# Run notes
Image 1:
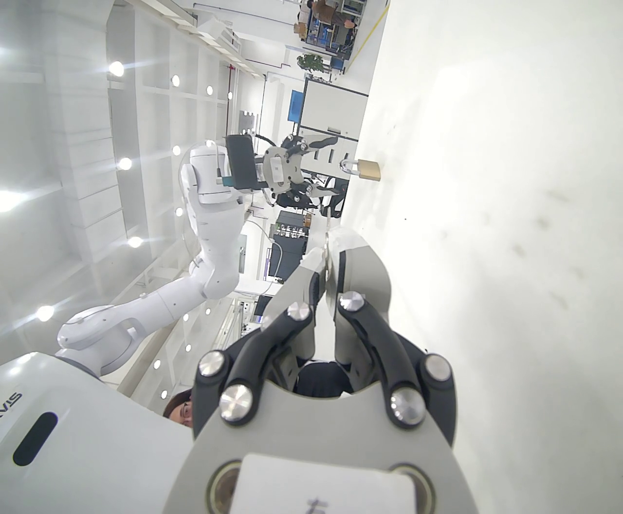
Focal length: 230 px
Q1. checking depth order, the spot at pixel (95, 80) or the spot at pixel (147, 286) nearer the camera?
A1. The spot at pixel (95, 80)

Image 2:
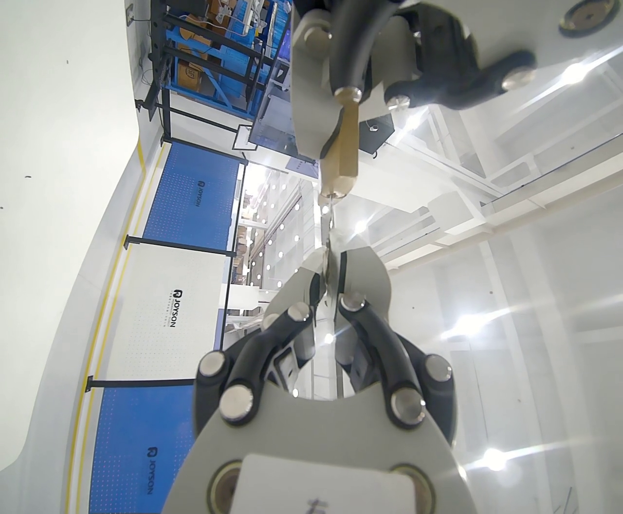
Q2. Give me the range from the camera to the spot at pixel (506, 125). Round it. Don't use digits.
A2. Twelve feet

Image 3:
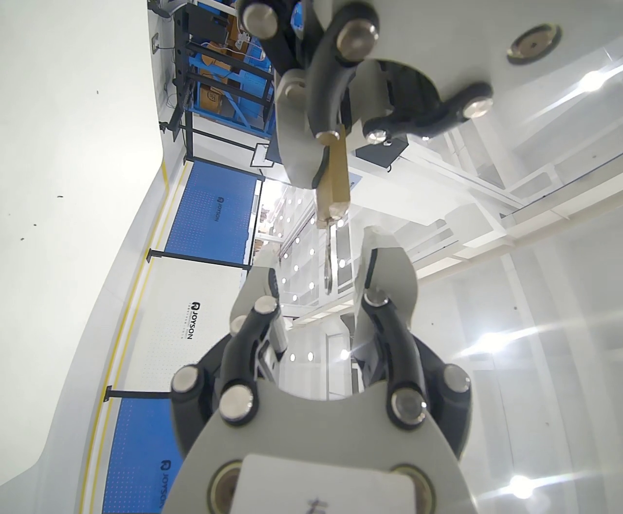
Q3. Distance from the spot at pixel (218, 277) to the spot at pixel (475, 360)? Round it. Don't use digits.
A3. Fifteen feet

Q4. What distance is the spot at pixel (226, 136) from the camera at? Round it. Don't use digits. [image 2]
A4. Nine feet

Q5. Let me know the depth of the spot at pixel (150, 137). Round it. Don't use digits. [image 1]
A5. Thirteen feet

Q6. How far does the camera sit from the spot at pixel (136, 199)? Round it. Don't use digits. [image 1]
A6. Thirteen feet

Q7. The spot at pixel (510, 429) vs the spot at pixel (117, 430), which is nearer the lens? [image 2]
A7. The spot at pixel (117, 430)

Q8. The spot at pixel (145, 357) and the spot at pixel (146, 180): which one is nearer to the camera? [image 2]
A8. The spot at pixel (145, 357)

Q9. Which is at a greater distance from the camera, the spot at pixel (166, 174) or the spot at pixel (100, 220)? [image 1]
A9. The spot at pixel (166, 174)

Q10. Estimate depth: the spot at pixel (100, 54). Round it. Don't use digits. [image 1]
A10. Nine feet

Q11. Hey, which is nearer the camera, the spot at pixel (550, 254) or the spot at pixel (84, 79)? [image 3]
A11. The spot at pixel (84, 79)

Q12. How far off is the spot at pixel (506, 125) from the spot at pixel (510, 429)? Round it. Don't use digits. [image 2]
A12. Sixteen feet

